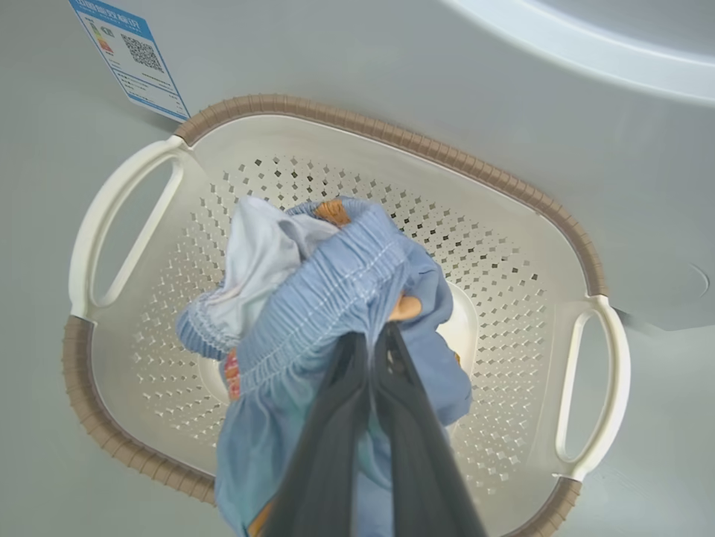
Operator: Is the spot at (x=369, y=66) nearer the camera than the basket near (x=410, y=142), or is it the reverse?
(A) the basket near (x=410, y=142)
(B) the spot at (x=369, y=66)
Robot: (B)
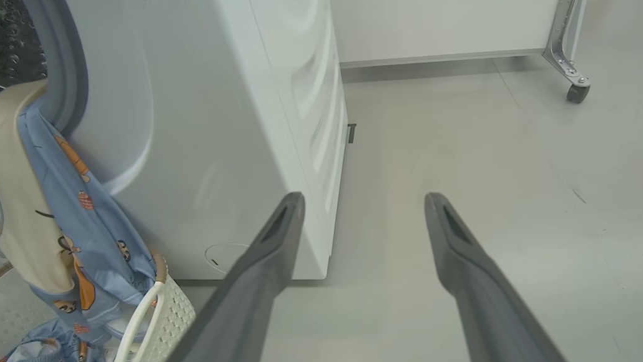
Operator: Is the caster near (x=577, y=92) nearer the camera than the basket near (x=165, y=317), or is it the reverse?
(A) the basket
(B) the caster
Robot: (A)
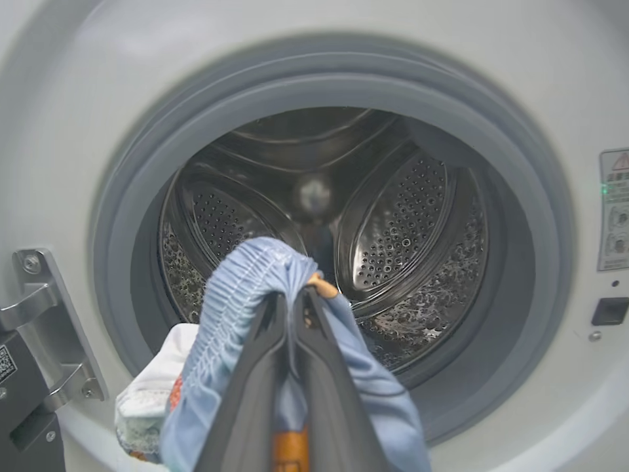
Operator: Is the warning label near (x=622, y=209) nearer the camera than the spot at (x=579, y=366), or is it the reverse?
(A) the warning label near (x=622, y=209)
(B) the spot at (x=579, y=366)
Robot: (A)
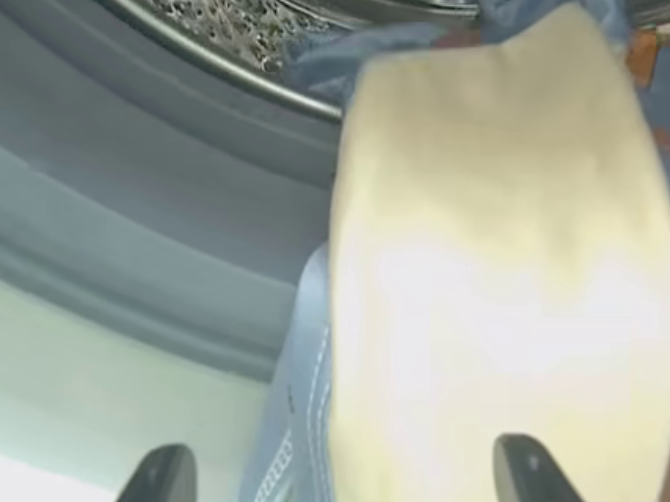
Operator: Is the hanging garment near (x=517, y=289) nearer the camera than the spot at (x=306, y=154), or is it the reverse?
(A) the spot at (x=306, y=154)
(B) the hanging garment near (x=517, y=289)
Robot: (B)
